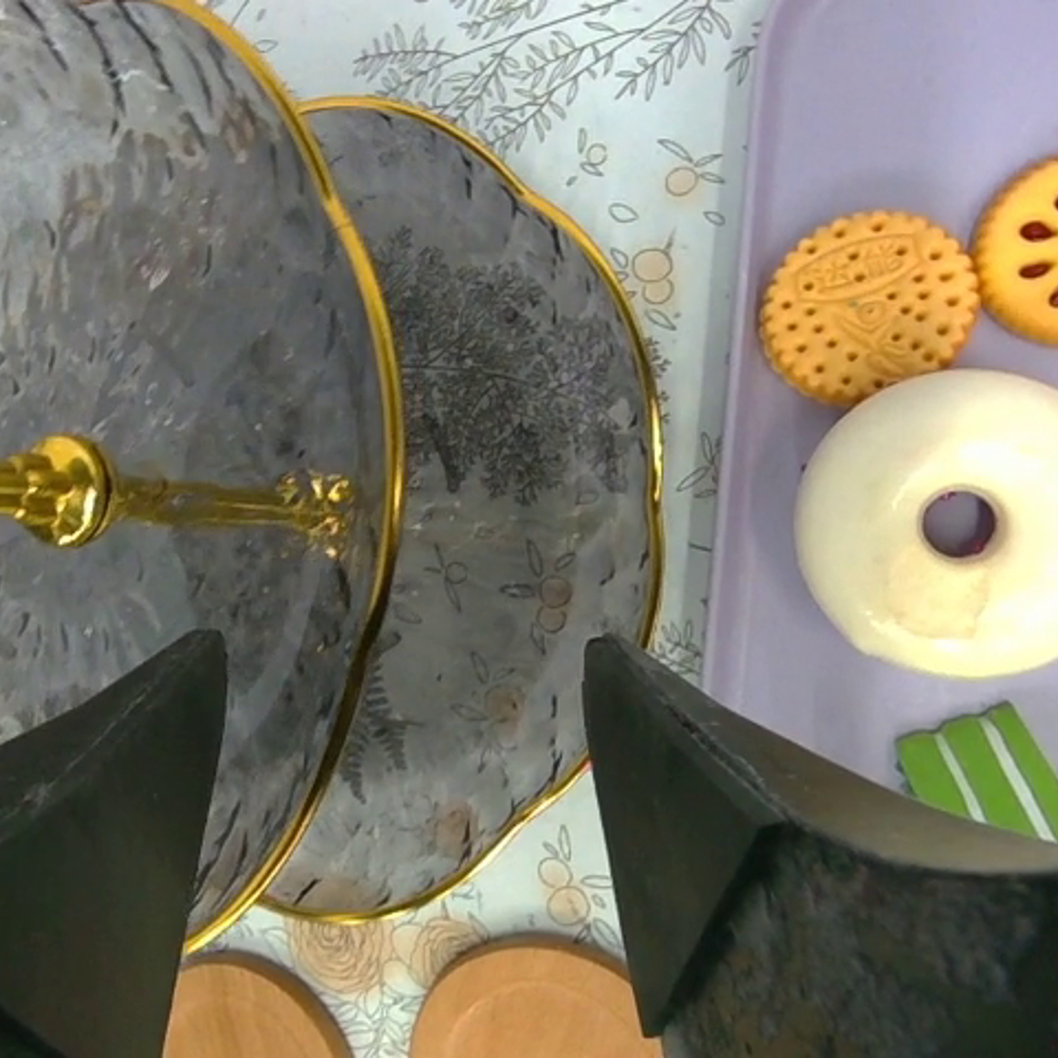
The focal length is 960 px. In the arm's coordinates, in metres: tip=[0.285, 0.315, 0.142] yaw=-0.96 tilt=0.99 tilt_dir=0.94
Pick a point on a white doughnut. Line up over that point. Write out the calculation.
White doughnut: pixel (966, 430)
Where the gripper would land: (617, 618)
Offset right in the picture ≈ 0.085 m
Offset up in the picture ≈ 0.043 m
Picture right, in the arm's axes = (cos(yaw), sin(yaw)) = (cos(-0.96), sin(-0.96)) = (0.574, -0.819)
Picture up, in the arm's axes = (-sin(yaw), cos(yaw)) = (0.819, 0.574)
Move = offset right * picture right + offset up * picture up = 0.085 * (0.574, -0.819) + 0.043 * (0.819, 0.574) = (0.084, -0.045) m
Target = tip + move = (0.285, 0.315) + (0.084, -0.045) = (0.369, 0.270) m
Length of the move = sqrt(0.084^2 + (-0.045)^2) = 0.095 m
Lined up before moving (within 0.02 m)? 0.095 >= 0.02, so no
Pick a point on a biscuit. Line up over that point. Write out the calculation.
Biscuit: pixel (869, 303)
Where the gripper would land: (617, 618)
Offset right in the picture ≈ 0.067 m
Offset up in the picture ≈ 0.078 m
Picture right, in the arm's axes = (cos(yaw), sin(yaw)) = (cos(-0.96), sin(-0.96)) = (0.574, -0.819)
Picture up, in the arm's axes = (-sin(yaw), cos(yaw)) = (0.819, 0.574)
Move = offset right * picture right + offset up * picture up = 0.067 * (0.574, -0.819) + 0.078 * (0.819, 0.574) = (0.102, -0.010) m
Target = tip + move = (0.285, 0.315) + (0.102, -0.010) = (0.387, 0.305) m
Length of the move = sqrt(0.102^2 + (-0.010)^2) = 0.102 m
Lined up before moving (within 0.02 m)? 0.102 >= 0.02, so no
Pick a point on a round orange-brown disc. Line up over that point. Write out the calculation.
Round orange-brown disc: pixel (532, 1001)
Where the gripper would land: (617, 618)
Offset right in the picture ≈ -0.024 m
Offset up in the picture ≈ -0.110 m
Picture right, in the arm's axes = (cos(yaw), sin(yaw)) = (cos(-0.96), sin(-0.96)) = (0.574, -0.819)
Picture up, in the arm's axes = (-sin(yaw), cos(yaw)) = (0.819, 0.574)
Move = offset right * picture right + offset up * picture up = -0.024 * (0.574, -0.819) + (-0.110) * (0.819, 0.574) = (-0.104, -0.043) m
Target = tip + move = (0.285, 0.315) + (-0.104, -0.043) = (0.181, 0.272) m
Length of the move = sqrt((-0.104)^2 + (-0.043)^2) = 0.113 m
Lined up before moving (within 0.02 m)? 0.113 >= 0.02, so no
